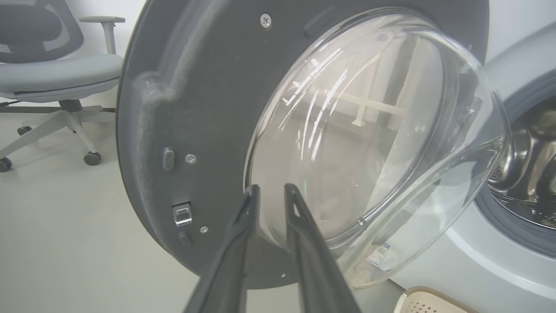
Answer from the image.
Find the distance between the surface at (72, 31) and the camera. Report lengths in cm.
83.4cm.
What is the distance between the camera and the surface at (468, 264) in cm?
39.9cm.
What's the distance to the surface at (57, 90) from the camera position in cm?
66.9cm.
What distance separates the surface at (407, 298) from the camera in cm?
44.2cm.
